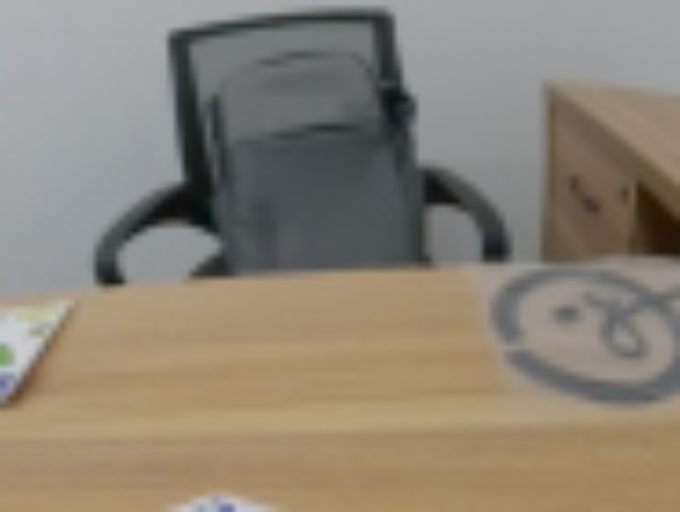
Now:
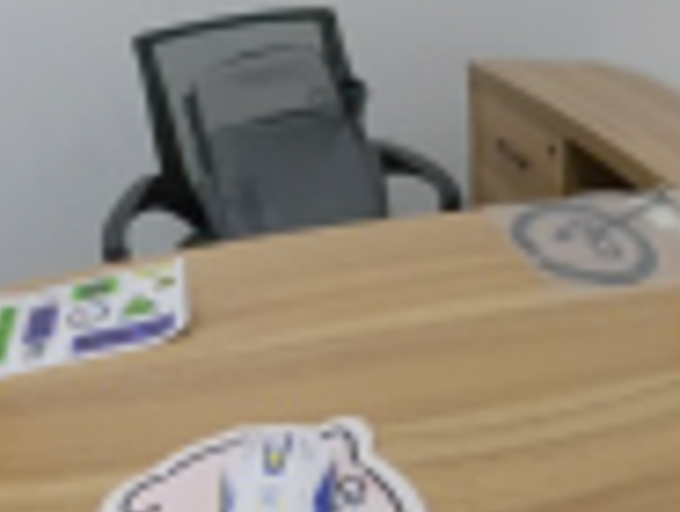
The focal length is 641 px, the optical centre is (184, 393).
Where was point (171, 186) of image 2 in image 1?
[197, 198]
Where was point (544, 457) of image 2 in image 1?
out of view
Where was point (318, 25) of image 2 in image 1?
[371, 28]
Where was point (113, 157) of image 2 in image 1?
[164, 160]
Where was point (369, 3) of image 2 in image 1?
[447, 11]
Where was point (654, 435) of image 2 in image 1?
out of view
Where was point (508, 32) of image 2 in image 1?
[602, 56]
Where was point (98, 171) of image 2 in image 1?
[148, 174]
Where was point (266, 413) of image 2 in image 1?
out of view
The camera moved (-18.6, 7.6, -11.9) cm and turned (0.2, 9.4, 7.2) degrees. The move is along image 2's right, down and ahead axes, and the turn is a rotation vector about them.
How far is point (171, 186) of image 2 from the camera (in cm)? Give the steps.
Match in image 1: (197, 198)
Lens distortion: too large to triangulate
Depth ≈ 123.0 cm
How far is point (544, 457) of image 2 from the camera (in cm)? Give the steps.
Match in image 1: out of view, so can't triangulate
Depth ≈ 35.4 cm
